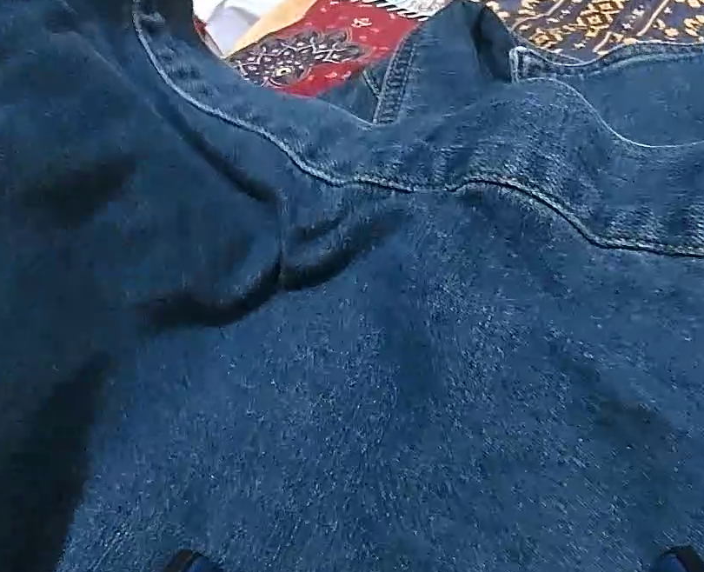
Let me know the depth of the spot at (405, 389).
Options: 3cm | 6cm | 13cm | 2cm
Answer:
13cm
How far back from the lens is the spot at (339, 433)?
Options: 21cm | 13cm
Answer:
13cm
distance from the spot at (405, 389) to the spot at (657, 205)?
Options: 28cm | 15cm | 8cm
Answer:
8cm
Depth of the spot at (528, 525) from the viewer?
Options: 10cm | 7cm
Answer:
10cm
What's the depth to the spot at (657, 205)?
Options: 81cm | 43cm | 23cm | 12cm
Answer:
12cm
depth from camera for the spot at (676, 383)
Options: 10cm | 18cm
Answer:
10cm
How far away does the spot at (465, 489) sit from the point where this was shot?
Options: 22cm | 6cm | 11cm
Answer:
11cm
